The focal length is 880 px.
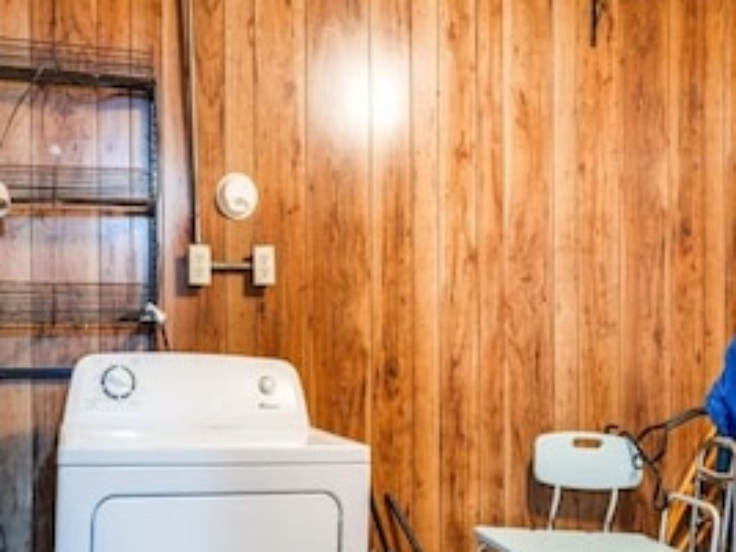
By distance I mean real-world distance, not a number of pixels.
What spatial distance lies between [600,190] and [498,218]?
0.38m

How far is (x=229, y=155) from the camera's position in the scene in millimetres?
2594

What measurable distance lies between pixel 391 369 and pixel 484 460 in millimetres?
425

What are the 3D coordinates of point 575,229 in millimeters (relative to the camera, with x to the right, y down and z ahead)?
(671, -141, 2924)

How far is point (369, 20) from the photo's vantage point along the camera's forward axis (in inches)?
109

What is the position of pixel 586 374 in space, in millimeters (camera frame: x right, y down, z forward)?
(712, 333, 2890)

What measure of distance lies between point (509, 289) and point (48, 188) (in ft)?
4.67

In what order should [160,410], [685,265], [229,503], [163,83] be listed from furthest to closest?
[685,265]
[163,83]
[160,410]
[229,503]

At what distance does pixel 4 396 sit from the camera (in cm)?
234

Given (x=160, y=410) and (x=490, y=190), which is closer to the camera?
(x=160, y=410)

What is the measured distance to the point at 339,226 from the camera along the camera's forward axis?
268 centimetres

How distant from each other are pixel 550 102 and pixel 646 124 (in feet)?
1.16

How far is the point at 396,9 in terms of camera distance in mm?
2798

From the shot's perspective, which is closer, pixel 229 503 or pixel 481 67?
pixel 229 503

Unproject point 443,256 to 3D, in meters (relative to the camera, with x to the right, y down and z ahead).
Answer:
(0.23, -0.05, 2.77)

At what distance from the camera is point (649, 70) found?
9.98 feet

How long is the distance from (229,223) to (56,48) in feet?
2.21

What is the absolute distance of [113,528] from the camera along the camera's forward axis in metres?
1.61

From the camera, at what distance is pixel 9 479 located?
2.31 m

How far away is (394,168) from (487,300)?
51 centimetres

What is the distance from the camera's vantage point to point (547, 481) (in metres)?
2.69

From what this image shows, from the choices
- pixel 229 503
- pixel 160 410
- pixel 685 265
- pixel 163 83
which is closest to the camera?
pixel 229 503
